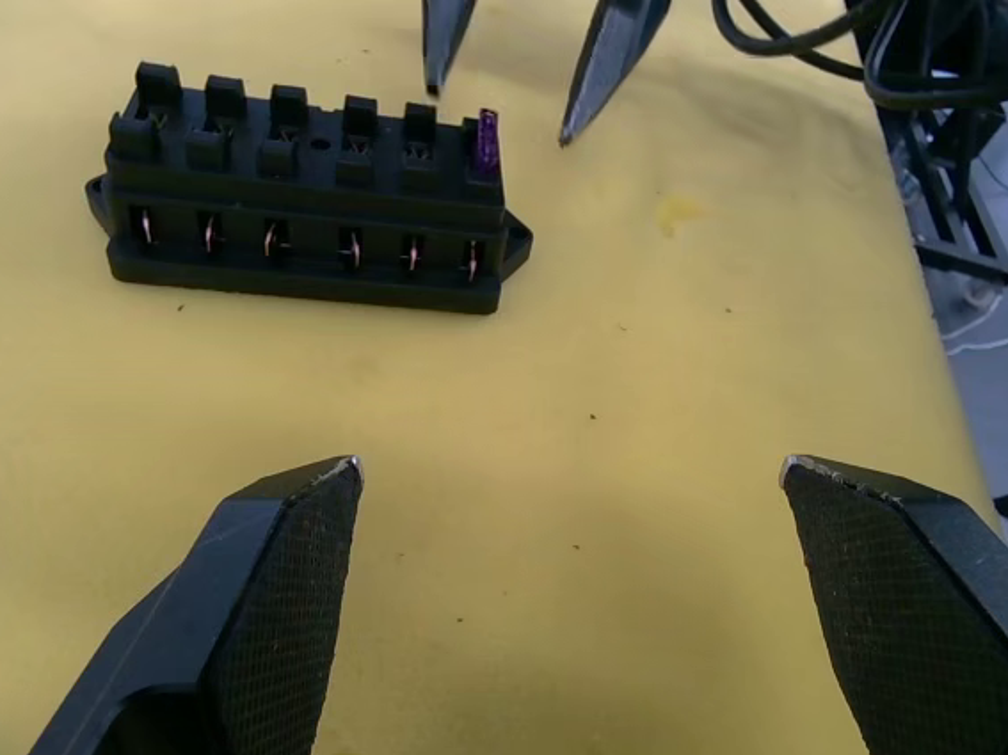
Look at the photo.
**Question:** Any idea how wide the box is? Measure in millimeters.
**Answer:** 46

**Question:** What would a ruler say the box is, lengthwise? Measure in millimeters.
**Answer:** 85

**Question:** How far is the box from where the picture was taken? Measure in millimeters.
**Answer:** 156

